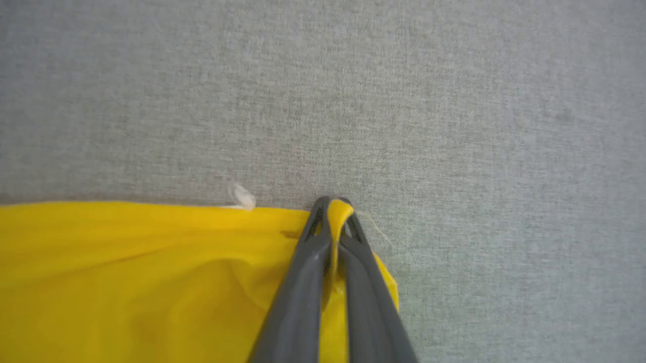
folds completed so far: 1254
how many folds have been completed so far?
1254 folds
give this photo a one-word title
pinch
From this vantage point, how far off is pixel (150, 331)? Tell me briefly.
Somewhere near 90 mm.
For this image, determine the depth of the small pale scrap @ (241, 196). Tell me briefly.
Its depth is about 97 mm.
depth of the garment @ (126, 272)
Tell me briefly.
The garment @ (126, 272) sits about 89 mm away.
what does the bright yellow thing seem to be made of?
it looks like it's made of thin, soft fabric.
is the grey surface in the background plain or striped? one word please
plain
